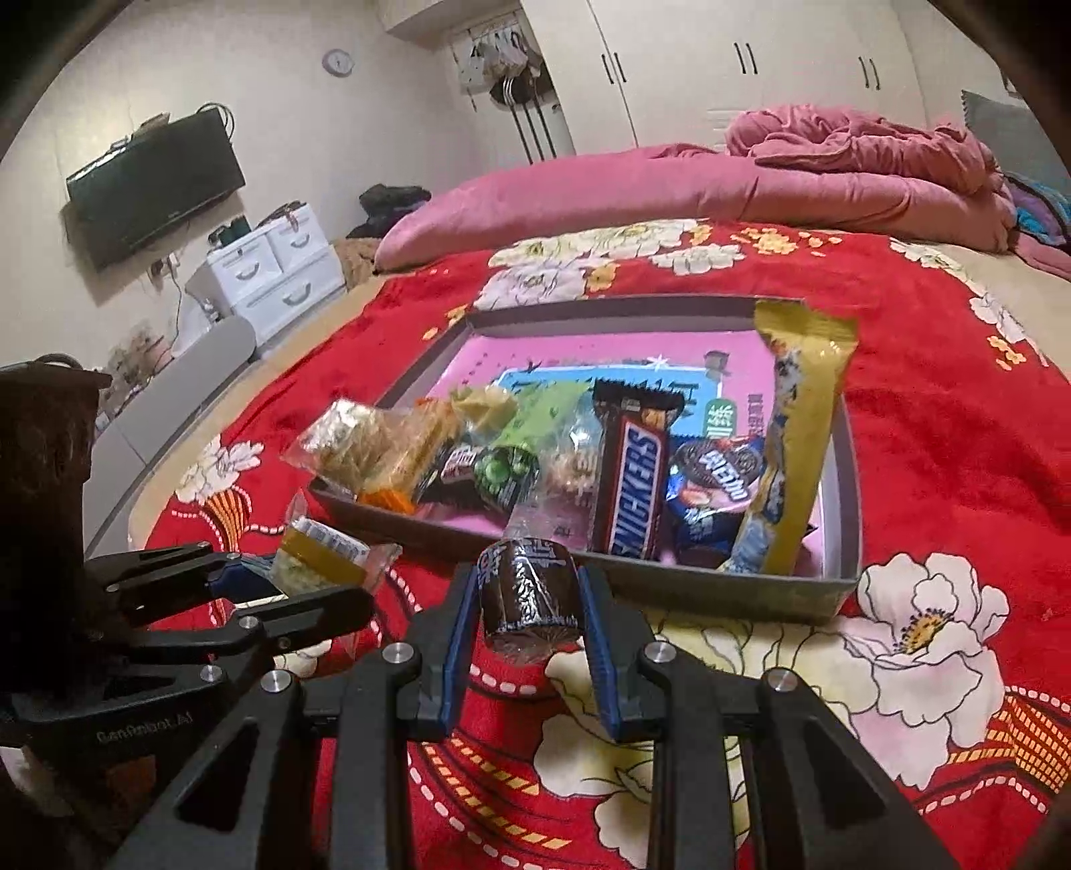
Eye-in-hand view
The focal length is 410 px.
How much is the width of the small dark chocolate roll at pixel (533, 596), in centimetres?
2.6 cm
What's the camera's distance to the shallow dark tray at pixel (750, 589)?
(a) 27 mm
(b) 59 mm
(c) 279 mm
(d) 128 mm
d
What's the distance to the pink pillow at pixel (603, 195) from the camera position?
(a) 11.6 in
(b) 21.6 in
b
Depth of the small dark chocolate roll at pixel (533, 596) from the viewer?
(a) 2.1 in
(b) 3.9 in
b
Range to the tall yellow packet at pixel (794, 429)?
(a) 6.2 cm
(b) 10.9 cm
b
